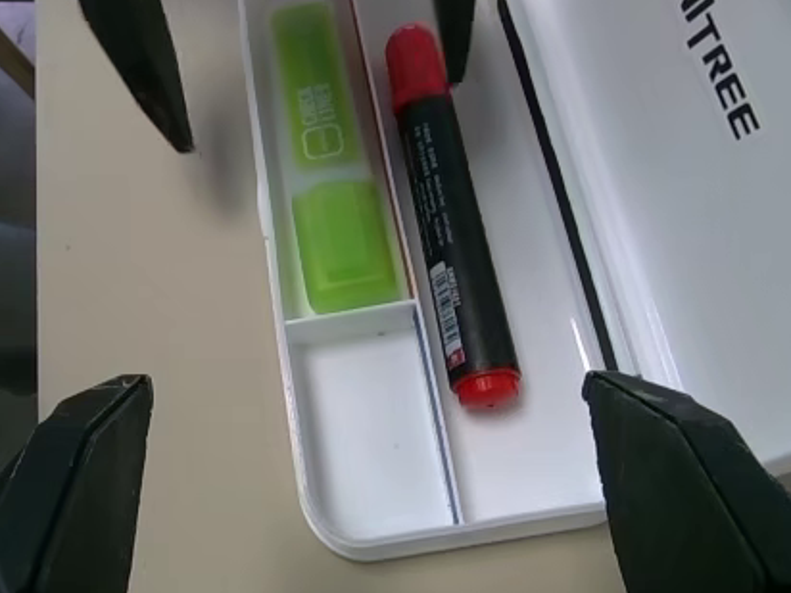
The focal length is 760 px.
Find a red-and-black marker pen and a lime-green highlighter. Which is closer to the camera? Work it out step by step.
Red-and-black marker pen: pixel (479, 348), depth: about 19.3 cm
Lime-green highlighter: pixel (336, 194), depth: about 21.6 cm
Comparison: 19.3 < 21.6
Closer: red-and-black marker pen
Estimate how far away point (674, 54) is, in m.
0.18
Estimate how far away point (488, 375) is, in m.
0.19
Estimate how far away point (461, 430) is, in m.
0.20
